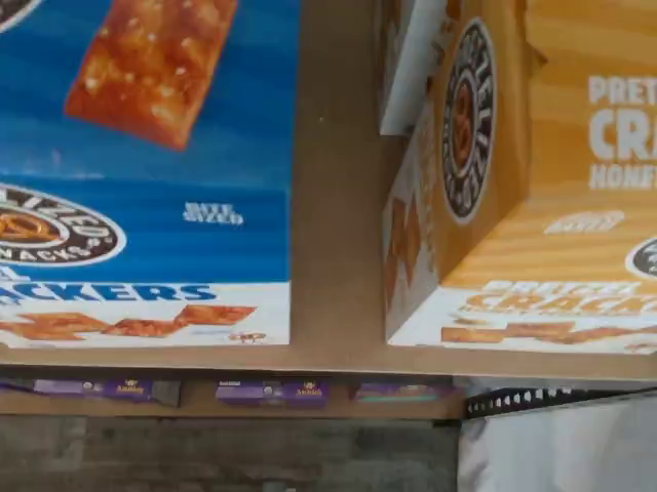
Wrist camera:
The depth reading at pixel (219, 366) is 32.6 centimetres.
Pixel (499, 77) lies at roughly 14.2 centimetres from the camera.
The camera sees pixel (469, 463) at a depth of 95.8 centimetres.
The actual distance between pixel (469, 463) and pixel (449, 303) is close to 81.0 centimetres.
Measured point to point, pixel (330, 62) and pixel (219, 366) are 19.1 centimetres apart.
